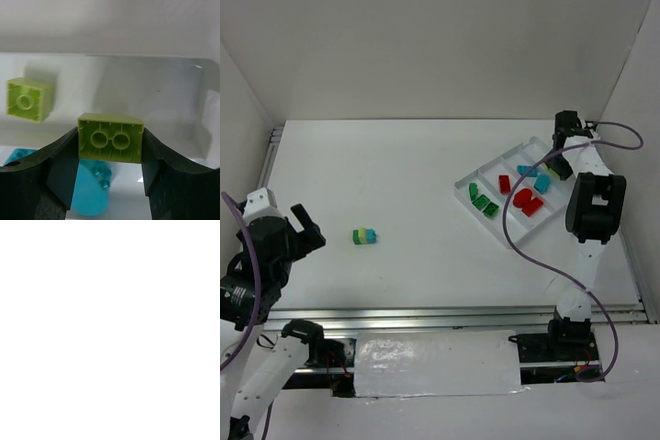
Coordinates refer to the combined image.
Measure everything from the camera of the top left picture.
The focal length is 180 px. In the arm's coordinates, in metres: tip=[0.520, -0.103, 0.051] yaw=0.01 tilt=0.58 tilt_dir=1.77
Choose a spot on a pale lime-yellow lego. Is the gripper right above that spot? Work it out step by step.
Pale lime-yellow lego: at (111, 147)
Going straight down, the gripper lands at: (110, 131)
Error right in the picture ~ 0.004 m
Error up in the picture ~ -0.006 m
Picture right, in the arm's axes = (cos(yaw), sin(yaw)) = (cos(0.01), sin(0.01)) = (1.000, 0.010)
Picture up, in the arm's axes = (-sin(yaw), cos(yaw)) = (-0.010, 1.000)
Move = error right * picture right + error up * picture up = 0.004 * (1.000, 0.010) + (-0.006) * (-0.010, 1.000) = (0.004, -0.006) m
Goal = tip + move = (0.520, -0.103) + (0.004, -0.006) = (0.524, -0.109) m
Length of the move = sqrt(0.004**2 + (-0.006)**2) = 0.007 m
Lined up (within 0.02 m)? 0.007 < 0.02, so yes
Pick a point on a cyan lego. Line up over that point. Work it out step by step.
Cyan lego: at (91, 193)
Going straight down, the gripper lands at: (110, 131)
Error right in the picture ~ -0.018 m
Error up in the picture ~ -0.061 m
Picture right, in the arm's axes = (cos(yaw), sin(yaw)) = (cos(0.01), sin(0.01)) = (1.000, 0.010)
Picture up, in the arm's axes = (-sin(yaw), cos(yaw)) = (-0.010, 1.000)
Move = error right * picture right + error up * picture up = -0.018 * (1.000, 0.010) + (-0.061) * (-0.010, 1.000) = (-0.017, -0.061) m
Goal = tip + move = (0.520, -0.103) + (-0.017, -0.061) = (0.503, -0.164) m
Length of the move = sqrt((-0.017)**2 + (-0.061)**2) = 0.063 m
Lined up before the move (within 0.02 m)? 0.063 >= 0.02, so no
